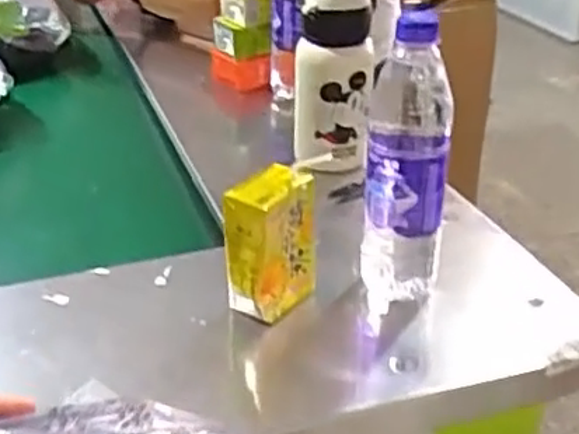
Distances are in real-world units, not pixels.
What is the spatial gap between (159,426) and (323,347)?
218 millimetres

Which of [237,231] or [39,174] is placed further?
[39,174]

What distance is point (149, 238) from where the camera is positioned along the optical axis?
83.9 centimetres

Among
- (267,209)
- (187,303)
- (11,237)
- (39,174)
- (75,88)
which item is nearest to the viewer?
(267,209)

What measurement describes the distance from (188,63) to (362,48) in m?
0.51

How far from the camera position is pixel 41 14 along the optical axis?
3.933 feet

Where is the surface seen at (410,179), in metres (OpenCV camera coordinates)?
(0.092, -0.028, 0.632)

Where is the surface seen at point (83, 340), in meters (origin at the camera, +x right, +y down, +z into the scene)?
(-0.165, 0.099, 0.652)

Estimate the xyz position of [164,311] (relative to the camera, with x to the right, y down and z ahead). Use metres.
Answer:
(-0.104, 0.079, 0.682)

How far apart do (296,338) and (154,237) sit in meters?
0.25

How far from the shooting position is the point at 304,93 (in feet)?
2.86

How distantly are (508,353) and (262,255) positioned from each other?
20.4 centimetres

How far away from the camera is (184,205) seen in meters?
0.88

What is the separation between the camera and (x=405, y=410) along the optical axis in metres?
0.59

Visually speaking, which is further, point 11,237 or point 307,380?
point 11,237

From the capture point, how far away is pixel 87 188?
92.6 centimetres

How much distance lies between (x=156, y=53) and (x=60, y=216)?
535 mm

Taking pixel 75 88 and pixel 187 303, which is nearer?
pixel 187 303

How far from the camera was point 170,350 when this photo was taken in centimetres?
64.9

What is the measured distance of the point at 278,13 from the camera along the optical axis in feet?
3.34

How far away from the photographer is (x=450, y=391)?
0.59 m

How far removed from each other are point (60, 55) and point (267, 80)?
436 millimetres

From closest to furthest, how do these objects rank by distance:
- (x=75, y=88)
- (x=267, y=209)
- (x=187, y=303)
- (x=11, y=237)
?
(x=267, y=209), (x=187, y=303), (x=11, y=237), (x=75, y=88)
